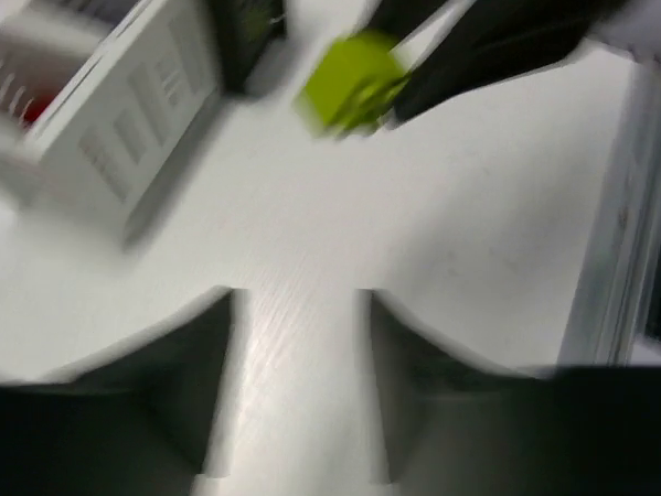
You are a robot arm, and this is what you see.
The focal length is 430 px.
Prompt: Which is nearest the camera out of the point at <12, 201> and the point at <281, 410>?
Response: the point at <281, 410>

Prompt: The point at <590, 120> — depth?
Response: around 17.7 inches

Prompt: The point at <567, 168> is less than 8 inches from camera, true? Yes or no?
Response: no

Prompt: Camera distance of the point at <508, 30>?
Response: around 5.7 inches

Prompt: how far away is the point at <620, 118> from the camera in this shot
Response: around 17.9 inches

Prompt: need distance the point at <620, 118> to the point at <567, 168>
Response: around 3.7 inches

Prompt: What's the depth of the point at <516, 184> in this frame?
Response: around 16.3 inches

